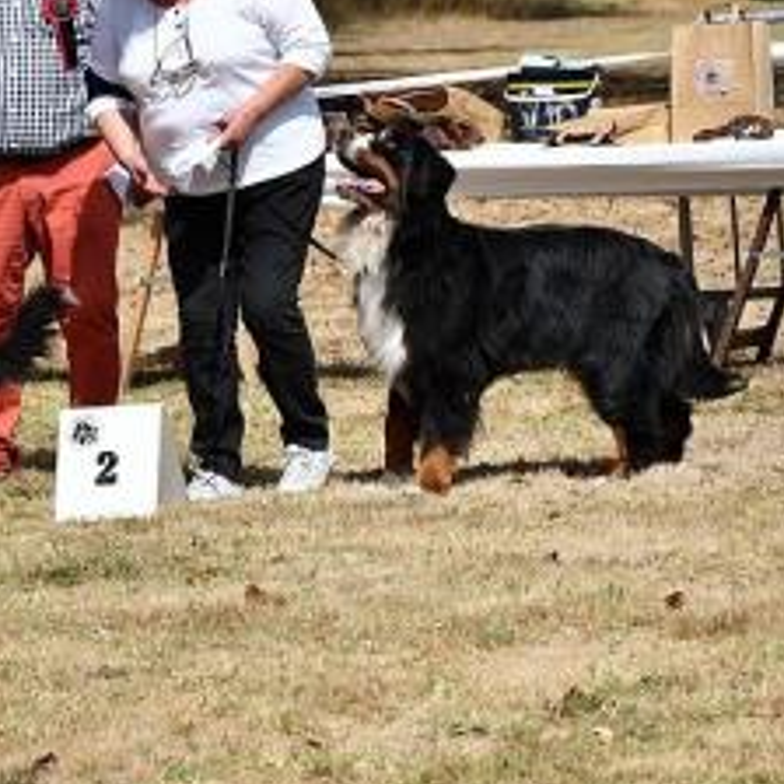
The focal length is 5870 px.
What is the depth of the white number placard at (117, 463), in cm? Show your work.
Edges: (54, 473), (183, 473)
Actual span ≈ 33.1 cm
Span in pixels = 183 - 54 = 129 px
Distance = focal length × actual span / span in pixels = 5870 × 33.1 / 129 = 1506.2 cm
